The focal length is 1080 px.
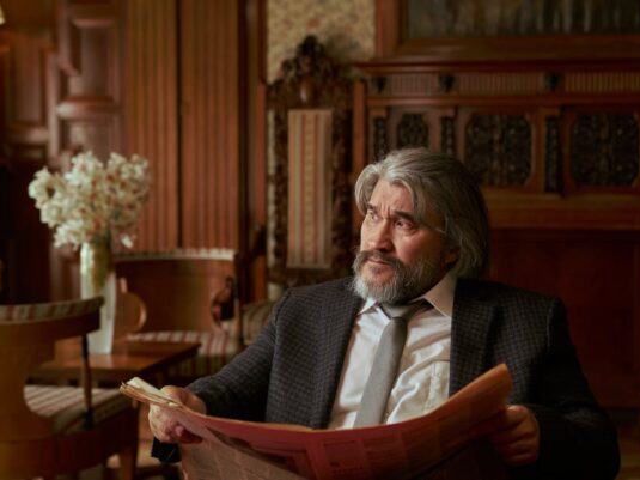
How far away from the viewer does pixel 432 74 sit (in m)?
5.46

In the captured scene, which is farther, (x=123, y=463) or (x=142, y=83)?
(x=142, y=83)

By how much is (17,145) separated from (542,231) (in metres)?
3.05

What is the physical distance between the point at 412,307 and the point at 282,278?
365 centimetres

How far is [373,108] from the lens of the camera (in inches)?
218

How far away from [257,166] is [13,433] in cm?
291

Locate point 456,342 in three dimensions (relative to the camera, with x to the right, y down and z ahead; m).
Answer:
(0.27, 0.20, 2.11)

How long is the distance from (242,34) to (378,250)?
393 centimetres

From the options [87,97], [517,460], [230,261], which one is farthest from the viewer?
[87,97]

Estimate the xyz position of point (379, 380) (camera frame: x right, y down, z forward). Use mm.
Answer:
(116, 272, 2090)

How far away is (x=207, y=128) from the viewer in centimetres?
600

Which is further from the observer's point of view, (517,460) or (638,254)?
(638,254)

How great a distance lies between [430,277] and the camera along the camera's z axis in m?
2.23

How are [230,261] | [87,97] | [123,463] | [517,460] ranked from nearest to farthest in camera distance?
[517,460] → [123,463] → [230,261] → [87,97]

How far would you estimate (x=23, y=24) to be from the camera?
622 cm

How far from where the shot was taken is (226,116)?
595 centimetres

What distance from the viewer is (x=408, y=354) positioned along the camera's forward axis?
7.12 ft

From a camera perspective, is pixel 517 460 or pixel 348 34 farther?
pixel 348 34

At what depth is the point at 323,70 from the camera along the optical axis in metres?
5.69

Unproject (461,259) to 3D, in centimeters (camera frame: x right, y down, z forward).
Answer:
(30, 4, 226)

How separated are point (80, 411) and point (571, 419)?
1.98m

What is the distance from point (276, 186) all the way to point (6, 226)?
1.69 metres

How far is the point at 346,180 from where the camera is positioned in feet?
18.8
